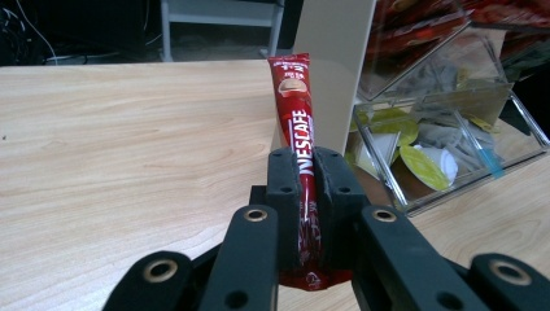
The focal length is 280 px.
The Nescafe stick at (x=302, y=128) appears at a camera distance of 0.112 m.
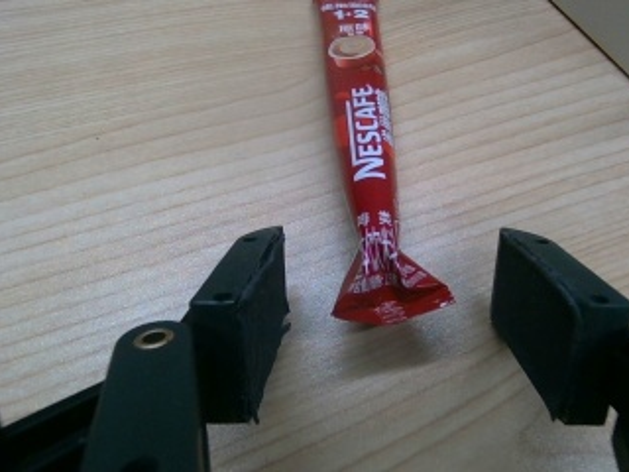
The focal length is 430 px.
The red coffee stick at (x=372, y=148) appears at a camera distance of 0.115 m.
